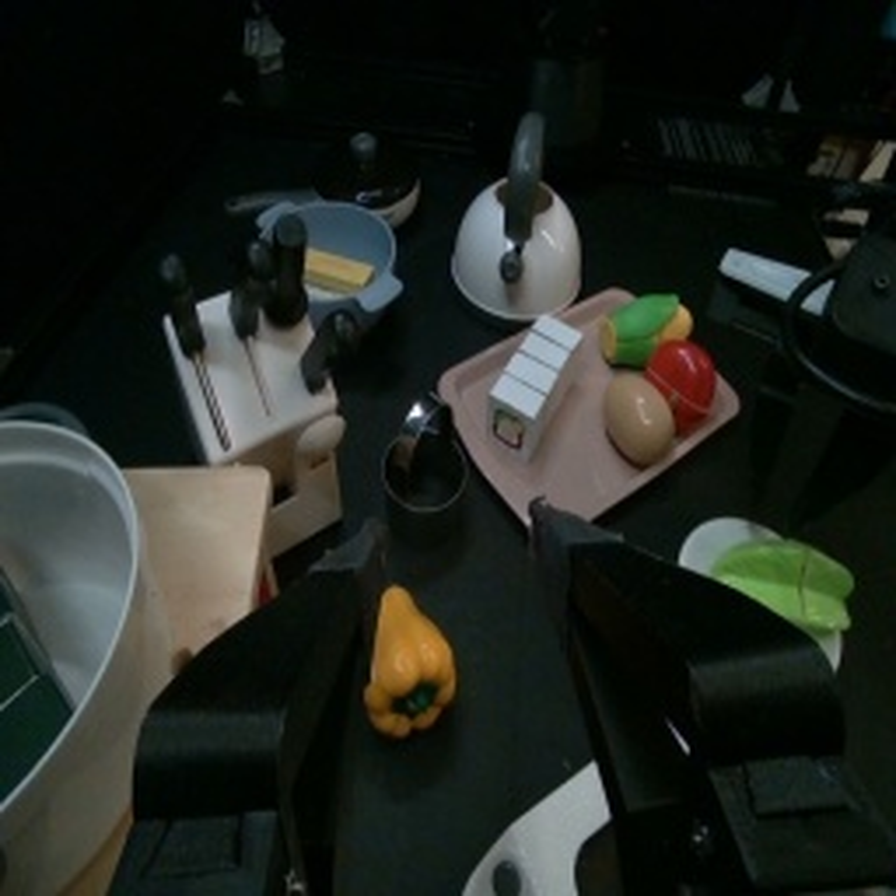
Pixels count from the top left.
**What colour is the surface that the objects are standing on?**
Black or very dark

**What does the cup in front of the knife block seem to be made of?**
Shiny metal

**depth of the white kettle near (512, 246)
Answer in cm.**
46.5 cm

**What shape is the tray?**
Rectangular with rounded corners

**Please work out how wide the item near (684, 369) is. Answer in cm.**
3.8 cm

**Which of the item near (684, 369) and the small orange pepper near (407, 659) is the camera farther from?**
The item near (684, 369)

